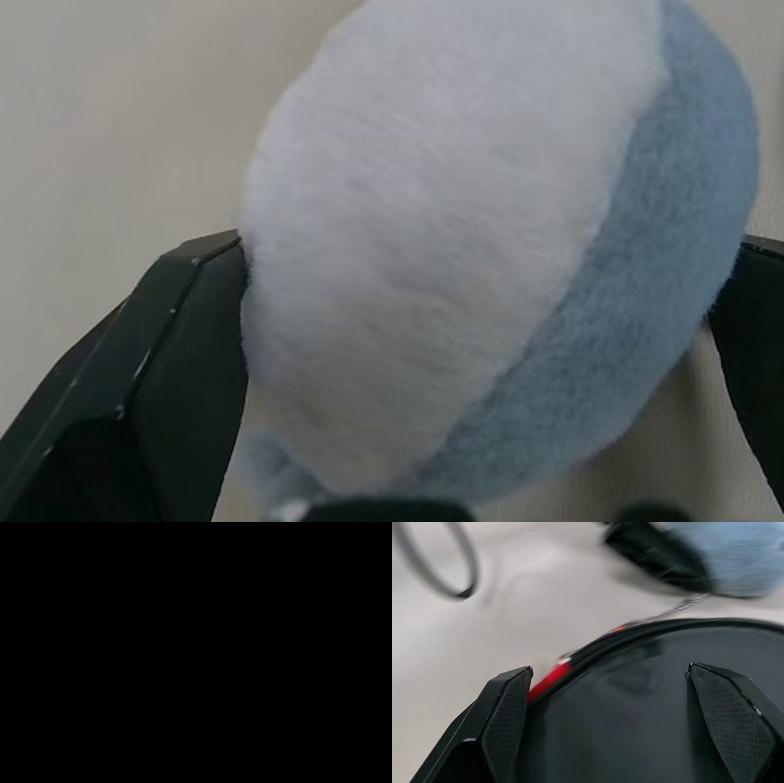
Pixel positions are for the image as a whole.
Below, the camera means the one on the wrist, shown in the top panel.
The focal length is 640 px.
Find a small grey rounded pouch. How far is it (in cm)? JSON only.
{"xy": [463, 209], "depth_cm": 7.2}
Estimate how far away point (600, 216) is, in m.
0.072
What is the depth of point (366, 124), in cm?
7.8
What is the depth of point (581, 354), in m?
0.073
